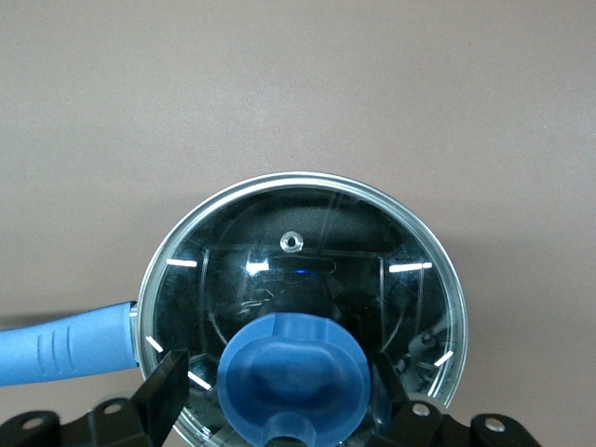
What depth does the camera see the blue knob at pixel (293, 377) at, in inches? 5.5 in.
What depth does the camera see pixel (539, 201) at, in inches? 10.5 in.
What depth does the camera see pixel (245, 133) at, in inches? 10.4 in.
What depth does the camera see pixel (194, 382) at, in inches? 7.1 in.
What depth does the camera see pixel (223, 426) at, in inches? 7.2 in.
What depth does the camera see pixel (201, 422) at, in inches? 7.2 in.
